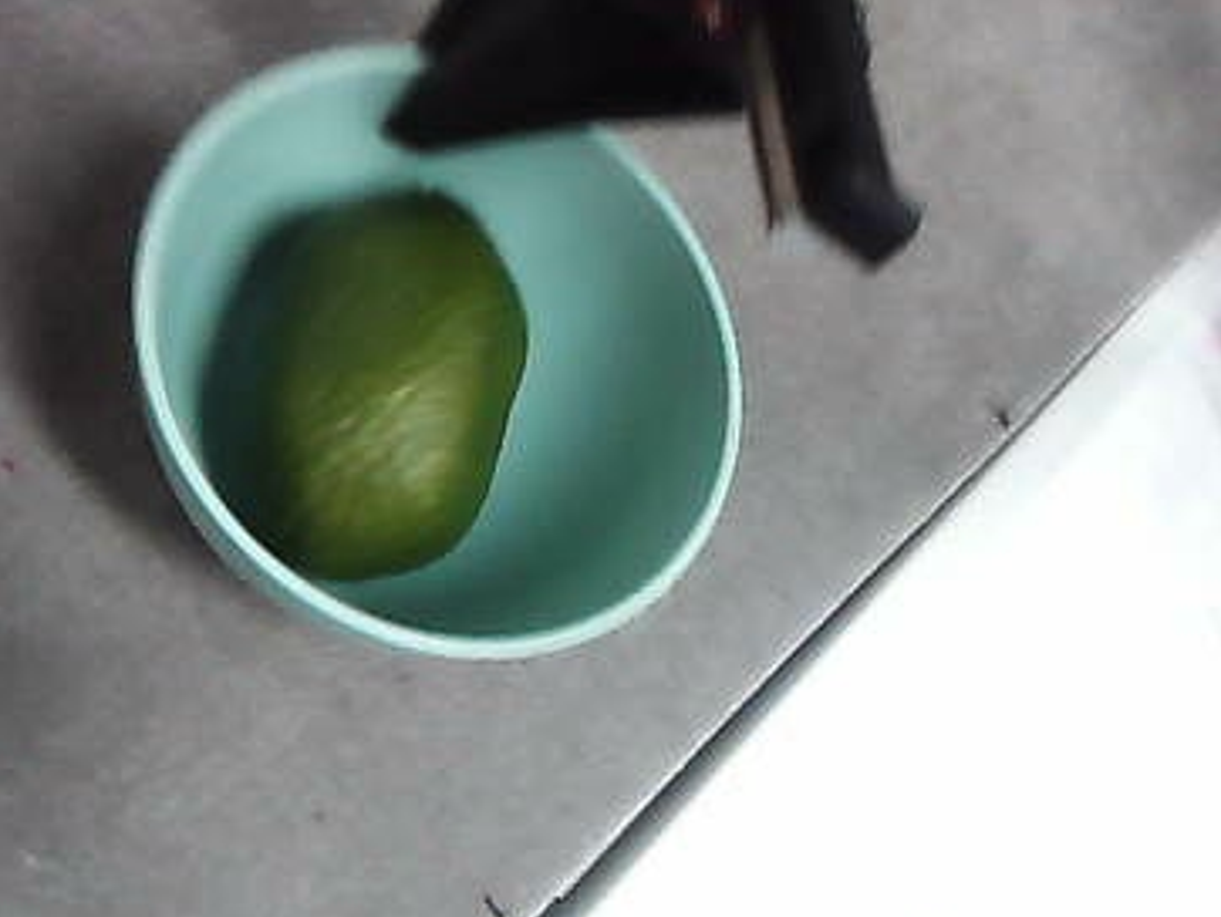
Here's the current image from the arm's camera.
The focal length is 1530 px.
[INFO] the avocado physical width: 54 millimetres
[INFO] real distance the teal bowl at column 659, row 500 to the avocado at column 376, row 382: 67 millimetres
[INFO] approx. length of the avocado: 79 millimetres
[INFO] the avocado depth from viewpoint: 297 millimetres
